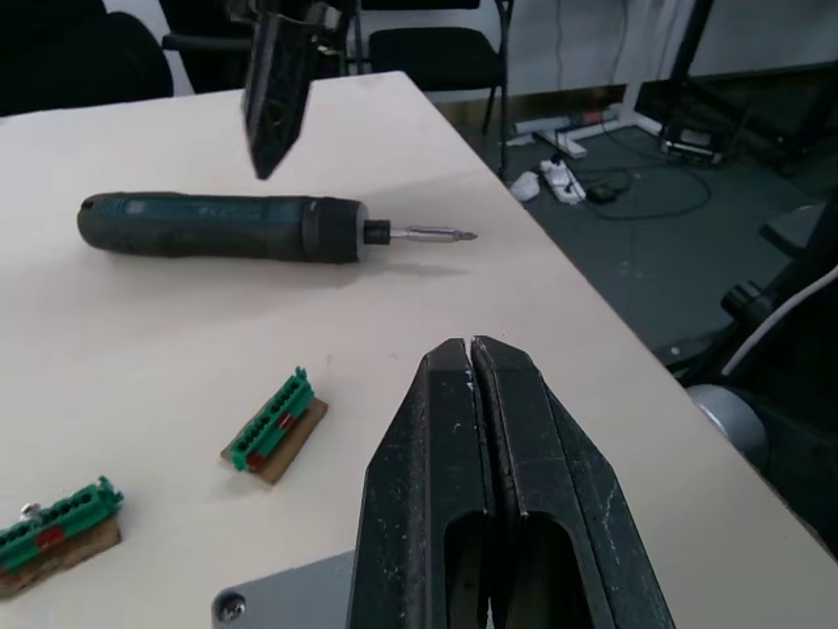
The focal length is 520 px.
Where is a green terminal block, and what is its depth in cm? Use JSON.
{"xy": [259, 438], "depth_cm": 21.0}
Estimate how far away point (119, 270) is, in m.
0.312
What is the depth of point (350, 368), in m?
0.259
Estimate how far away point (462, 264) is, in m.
0.320
